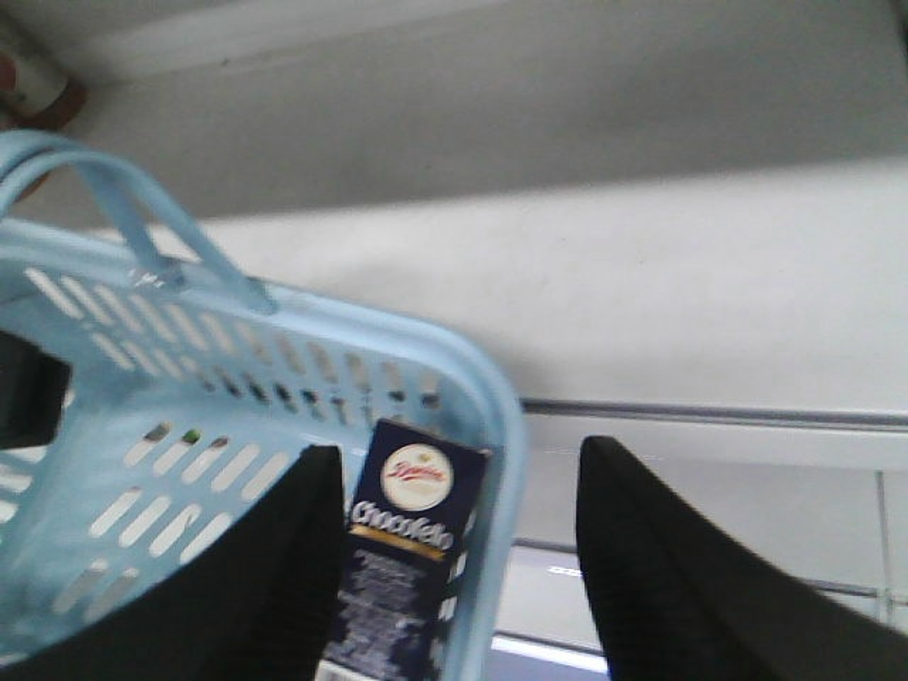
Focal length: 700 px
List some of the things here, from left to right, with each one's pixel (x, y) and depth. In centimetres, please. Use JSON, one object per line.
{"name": "brown glass jar", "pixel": [33, 87], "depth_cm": 66.7}
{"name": "light blue plastic basket", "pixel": [197, 382], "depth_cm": 38.8}
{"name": "dark chocofelo box", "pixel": [413, 504], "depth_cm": 23.5}

